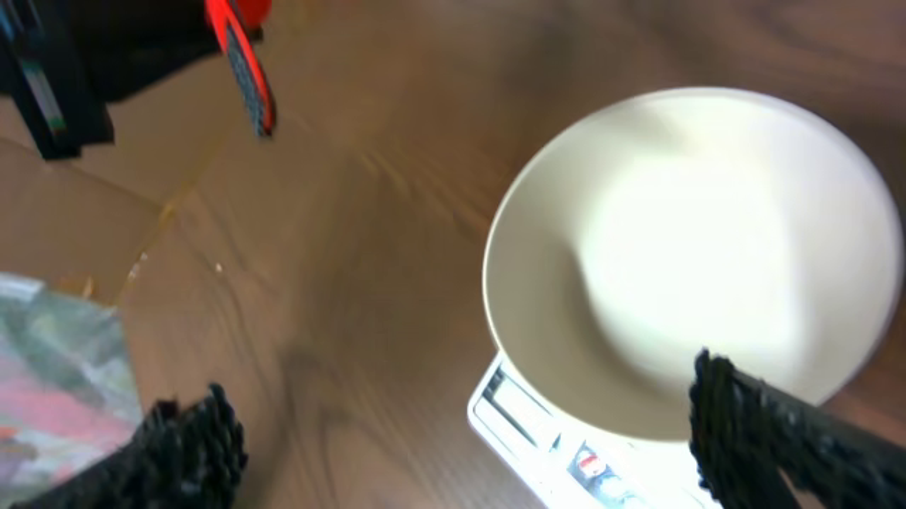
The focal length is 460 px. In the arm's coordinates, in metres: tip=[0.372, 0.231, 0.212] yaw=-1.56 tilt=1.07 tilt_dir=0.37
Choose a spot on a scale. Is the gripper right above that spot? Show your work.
Scale: at (583, 468)
Spot straight below the gripper: (658, 484)
Error right in the image ≈ -0.040 m
Error up in the image ≈ 0.010 m
Image right, in the arm's axes = (cos(yaw), sin(yaw)) = (cos(-1.56), sin(-1.56)) = (0.011, -1.000)
Image up, in the arm's axes = (-sin(yaw), cos(yaw)) = (1.000, 0.011)
Move = error right × image right + error up × image up = -0.040 × (0.011, -1.000) + 0.010 × (1.000, 0.011) = (0.010, 0.040) m
Target = tip + move = (0.372, 0.231) + (0.010, 0.040) = (0.382, 0.271) m
Distance to move = √(0.010² + 0.040²) = 0.041 m
Lined up (within 0.02 m)? 0.041 ≥ 0.02, so no
